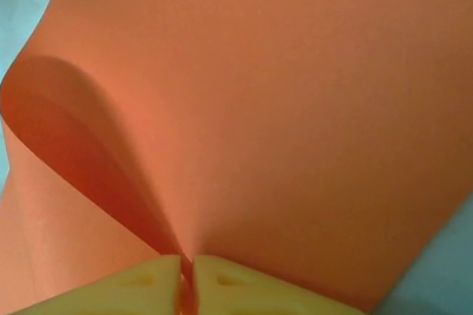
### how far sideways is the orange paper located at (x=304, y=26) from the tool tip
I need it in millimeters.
right: 18 millimeters

